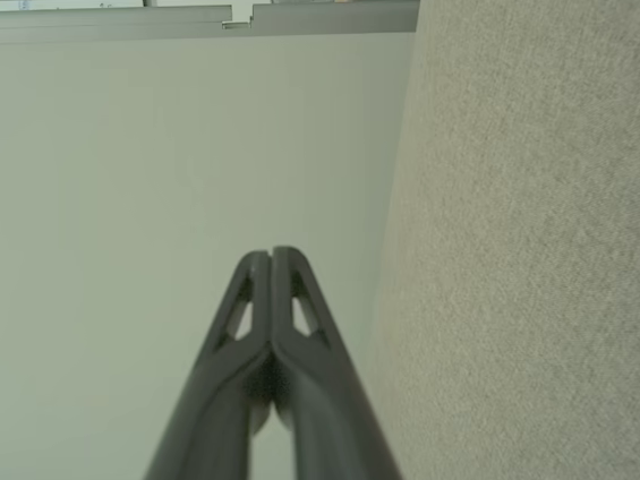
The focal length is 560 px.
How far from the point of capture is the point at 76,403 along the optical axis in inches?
39.19

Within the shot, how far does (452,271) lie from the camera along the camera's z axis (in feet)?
1.056

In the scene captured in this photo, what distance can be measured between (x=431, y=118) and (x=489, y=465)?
199 mm

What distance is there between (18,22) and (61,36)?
5.4cm

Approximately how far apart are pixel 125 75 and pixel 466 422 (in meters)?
0.592

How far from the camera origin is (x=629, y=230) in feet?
0.618

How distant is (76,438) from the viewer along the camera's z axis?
3.423 feet

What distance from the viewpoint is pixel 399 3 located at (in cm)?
69.6

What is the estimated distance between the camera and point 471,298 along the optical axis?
299mm

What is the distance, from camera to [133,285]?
2.870 feet

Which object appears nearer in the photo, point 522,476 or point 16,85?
point 522,476

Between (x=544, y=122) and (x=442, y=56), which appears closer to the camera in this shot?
(x=544, y=122)

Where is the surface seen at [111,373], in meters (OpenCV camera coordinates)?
(-0.368, 0.237, 0.961)

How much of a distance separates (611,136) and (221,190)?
0.658 meters

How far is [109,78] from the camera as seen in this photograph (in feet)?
2.275

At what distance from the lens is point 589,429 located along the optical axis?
8.44 inches

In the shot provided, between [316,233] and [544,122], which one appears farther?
[316,233]

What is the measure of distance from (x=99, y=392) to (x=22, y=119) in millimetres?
522

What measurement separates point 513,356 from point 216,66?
1.859 feet

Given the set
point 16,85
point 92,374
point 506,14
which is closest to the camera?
point 506,14

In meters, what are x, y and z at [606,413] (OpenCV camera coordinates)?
(0.098, 0.060, 0.206)

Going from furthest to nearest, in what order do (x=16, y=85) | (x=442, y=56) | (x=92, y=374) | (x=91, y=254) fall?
(x=92, y=374) → (x=91, y=254) → (x=16, y=85) → (x=442, y=56)

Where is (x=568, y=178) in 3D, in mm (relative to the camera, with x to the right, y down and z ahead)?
(90, -23, 217)
